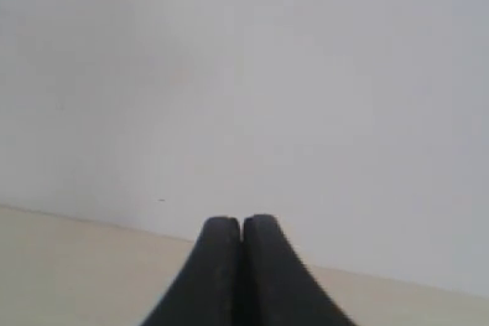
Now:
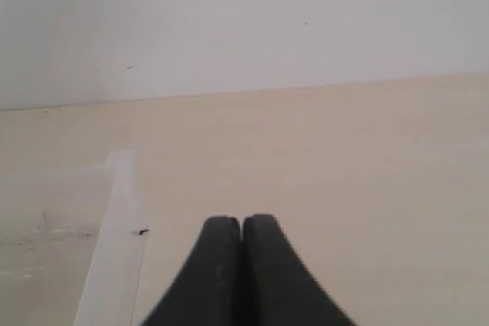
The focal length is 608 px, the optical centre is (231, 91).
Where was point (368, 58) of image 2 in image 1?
[418, 262]
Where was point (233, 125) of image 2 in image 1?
hidden
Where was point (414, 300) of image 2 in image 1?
out of view
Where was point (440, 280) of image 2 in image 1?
out of view
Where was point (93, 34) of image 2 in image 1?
[137, 161]
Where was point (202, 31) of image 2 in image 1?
[249, 188]
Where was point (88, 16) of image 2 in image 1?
[137, 143]
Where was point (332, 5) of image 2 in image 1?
[393, 198]
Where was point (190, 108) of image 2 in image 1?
hidden
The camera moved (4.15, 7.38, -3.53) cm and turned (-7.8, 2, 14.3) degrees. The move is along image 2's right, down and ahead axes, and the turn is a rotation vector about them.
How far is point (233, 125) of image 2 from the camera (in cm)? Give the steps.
Match in image 1: hidden, so can't triangulate
Depth by eye ≈ 62.7 cm
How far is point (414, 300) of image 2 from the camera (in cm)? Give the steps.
Match in image 1: out of view, so can't triangulate
Depth by eye ≈ 38.4 cm
